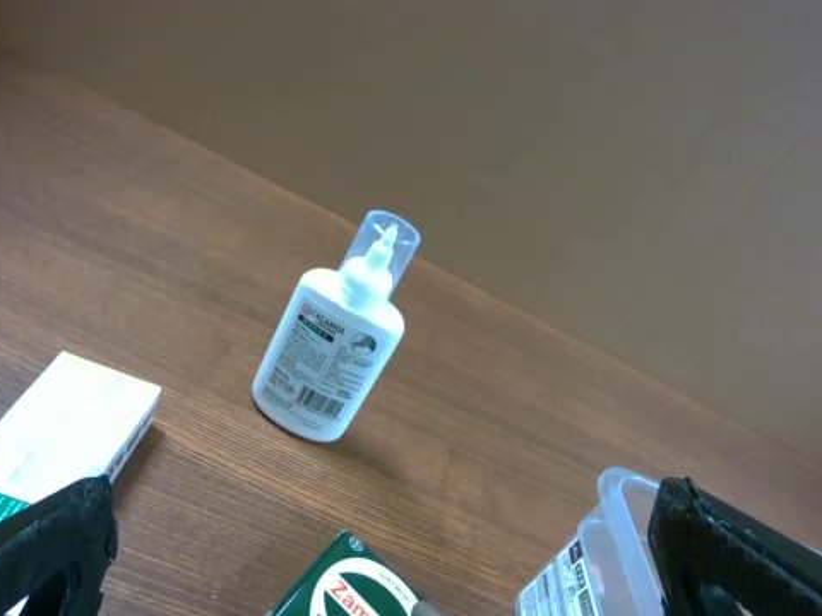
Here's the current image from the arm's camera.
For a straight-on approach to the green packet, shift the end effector 2 centimetres to the left and 14 centimetres down.
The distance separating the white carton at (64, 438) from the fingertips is 19 centimetres.
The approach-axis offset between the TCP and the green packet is 9 centimetres.
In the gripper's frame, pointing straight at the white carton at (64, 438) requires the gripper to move down.
